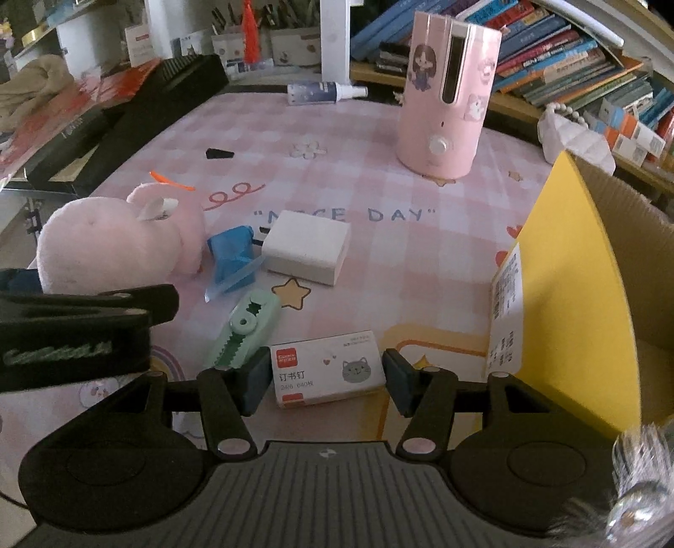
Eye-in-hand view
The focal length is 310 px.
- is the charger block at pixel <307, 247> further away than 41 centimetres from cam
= nope
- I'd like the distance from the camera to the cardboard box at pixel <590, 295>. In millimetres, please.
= 81
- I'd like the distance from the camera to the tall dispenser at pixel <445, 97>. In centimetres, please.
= 22.2
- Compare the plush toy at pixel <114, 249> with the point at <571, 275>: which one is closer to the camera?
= point at <571, 275>
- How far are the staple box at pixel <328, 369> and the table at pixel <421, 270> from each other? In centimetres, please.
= 12.2
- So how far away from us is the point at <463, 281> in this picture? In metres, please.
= 0.214
